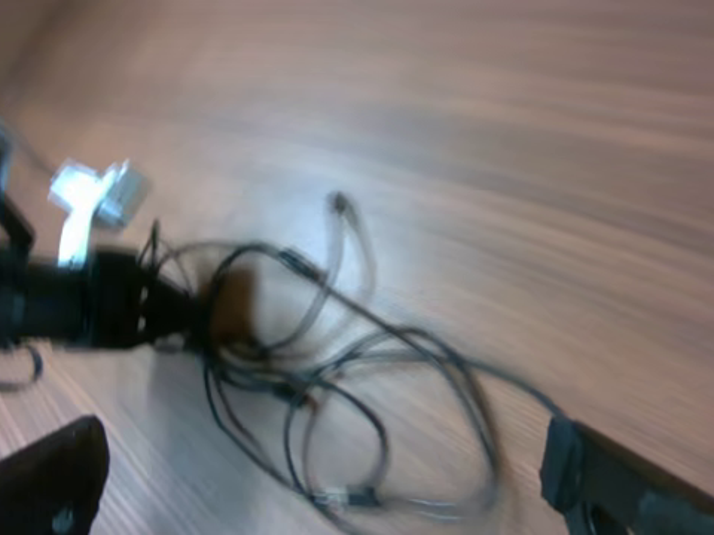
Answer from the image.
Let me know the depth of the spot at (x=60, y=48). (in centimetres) 69.0
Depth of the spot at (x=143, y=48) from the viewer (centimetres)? 58.3
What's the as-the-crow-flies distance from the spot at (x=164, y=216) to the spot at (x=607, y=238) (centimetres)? 37.0
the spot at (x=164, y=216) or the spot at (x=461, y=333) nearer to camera spot at (x=461, y=333)
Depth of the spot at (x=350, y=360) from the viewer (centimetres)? 32.1
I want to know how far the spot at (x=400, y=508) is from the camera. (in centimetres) 27.6
